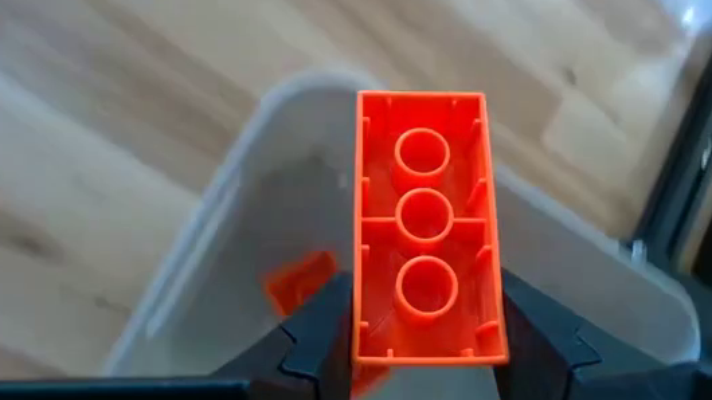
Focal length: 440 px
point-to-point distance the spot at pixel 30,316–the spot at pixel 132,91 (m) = 0.103
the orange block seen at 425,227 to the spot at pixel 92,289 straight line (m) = 0.157
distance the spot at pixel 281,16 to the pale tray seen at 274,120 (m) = 0.102
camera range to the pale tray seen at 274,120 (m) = 0.144
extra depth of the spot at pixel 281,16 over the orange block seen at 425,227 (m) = 0.120
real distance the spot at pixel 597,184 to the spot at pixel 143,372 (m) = 0.268
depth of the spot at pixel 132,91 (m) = 0.199
